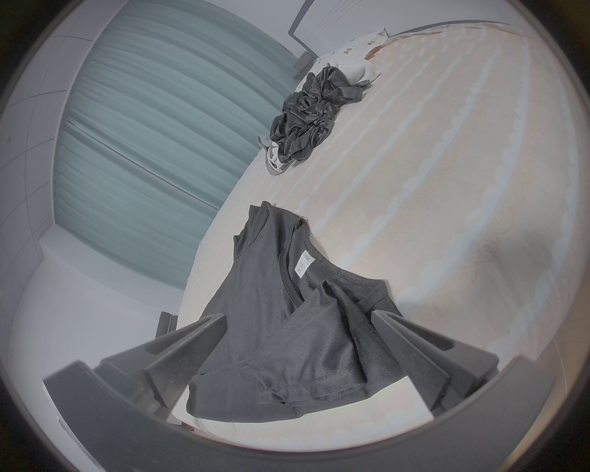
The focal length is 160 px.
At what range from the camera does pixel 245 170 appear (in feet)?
4.962

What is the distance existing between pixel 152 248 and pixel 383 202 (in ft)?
8.130

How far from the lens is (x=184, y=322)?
2.291 feet

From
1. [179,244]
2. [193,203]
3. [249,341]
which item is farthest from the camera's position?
[179,244]

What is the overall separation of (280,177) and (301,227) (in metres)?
0.264

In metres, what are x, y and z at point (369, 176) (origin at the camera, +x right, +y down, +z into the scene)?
(0.101, -0.081, 0.196)

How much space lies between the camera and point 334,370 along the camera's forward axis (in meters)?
0.103

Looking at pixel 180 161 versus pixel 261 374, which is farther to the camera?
pixel 180 161

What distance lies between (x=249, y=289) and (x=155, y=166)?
5.835 feet

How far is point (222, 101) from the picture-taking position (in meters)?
1.079

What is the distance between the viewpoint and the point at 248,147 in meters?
1.396

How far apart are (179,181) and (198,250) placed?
75.9cm

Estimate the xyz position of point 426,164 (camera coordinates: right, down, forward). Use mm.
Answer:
(146, -80, 136)

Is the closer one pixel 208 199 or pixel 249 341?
pixel 249 341

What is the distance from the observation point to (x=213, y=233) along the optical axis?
1005 millimetres

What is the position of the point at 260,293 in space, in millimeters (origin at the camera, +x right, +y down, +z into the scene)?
(-58, 98, 259)

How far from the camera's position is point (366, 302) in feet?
0.420

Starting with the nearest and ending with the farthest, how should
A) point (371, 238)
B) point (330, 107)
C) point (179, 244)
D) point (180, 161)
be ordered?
1. point (371, 238)
2. point (330, 107)
3. point (180, 161)
4. point (179, 244)

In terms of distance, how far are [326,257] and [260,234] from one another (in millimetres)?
203

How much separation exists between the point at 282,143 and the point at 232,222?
43.8 cm

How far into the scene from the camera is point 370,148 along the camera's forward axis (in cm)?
21.6

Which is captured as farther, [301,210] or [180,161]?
[180,161]

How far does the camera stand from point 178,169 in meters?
1.296
